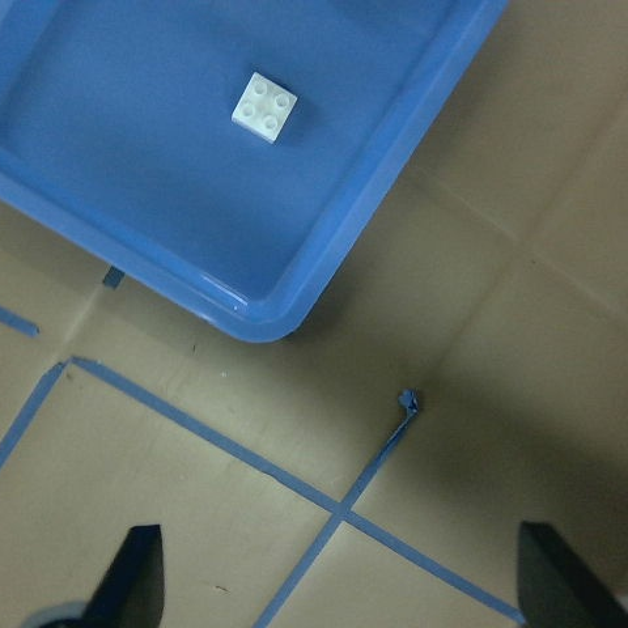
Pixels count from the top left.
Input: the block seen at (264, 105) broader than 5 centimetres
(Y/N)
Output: N.
